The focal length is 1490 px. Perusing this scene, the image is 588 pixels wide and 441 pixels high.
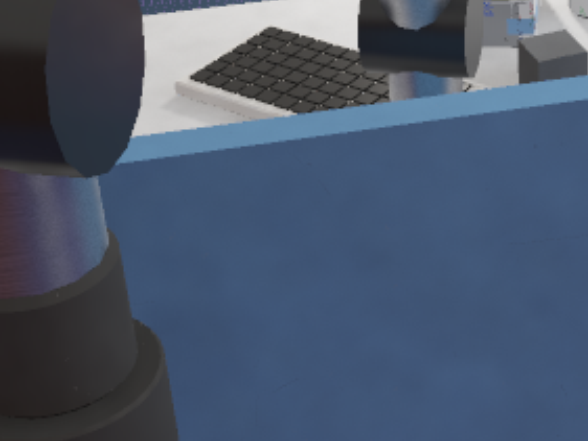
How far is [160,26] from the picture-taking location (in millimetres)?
1464

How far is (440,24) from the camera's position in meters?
0.985

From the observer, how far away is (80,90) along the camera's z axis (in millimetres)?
443

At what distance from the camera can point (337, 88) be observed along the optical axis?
1294 millimetres
